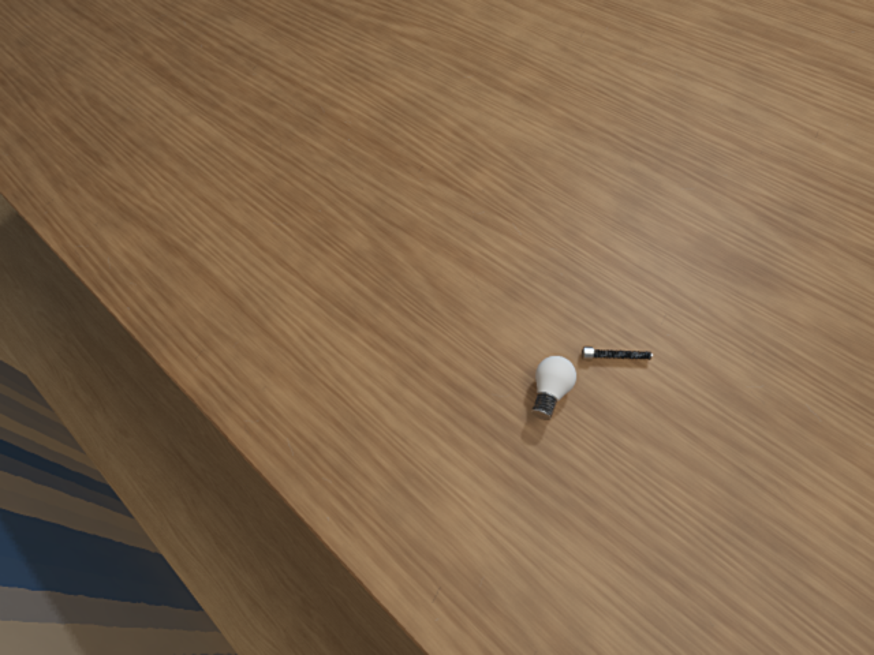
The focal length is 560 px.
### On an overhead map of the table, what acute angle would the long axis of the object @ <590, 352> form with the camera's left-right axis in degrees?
5 degrees

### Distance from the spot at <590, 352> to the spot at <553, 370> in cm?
4.8 centimetres

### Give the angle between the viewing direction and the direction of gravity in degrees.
30 degrees

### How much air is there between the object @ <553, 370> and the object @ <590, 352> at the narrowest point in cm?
1.8 centimetres

